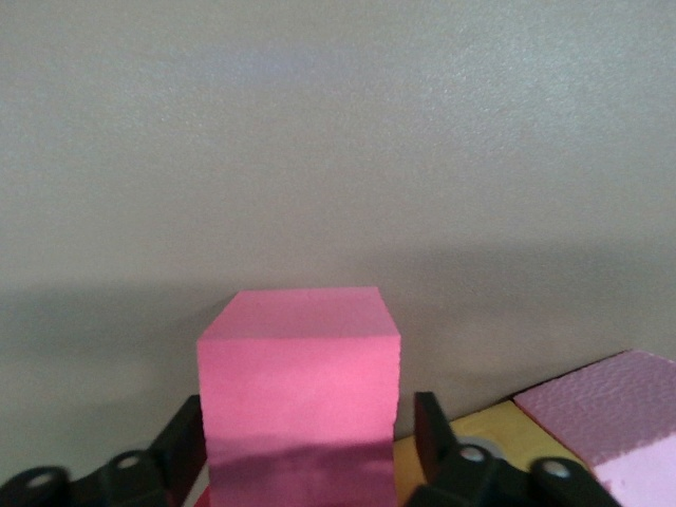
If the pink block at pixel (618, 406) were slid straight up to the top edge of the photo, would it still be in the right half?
Yes

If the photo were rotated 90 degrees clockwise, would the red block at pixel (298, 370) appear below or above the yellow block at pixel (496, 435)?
Above

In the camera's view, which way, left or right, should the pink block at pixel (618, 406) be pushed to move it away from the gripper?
Right

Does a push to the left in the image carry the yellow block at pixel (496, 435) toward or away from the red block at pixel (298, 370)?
Toward

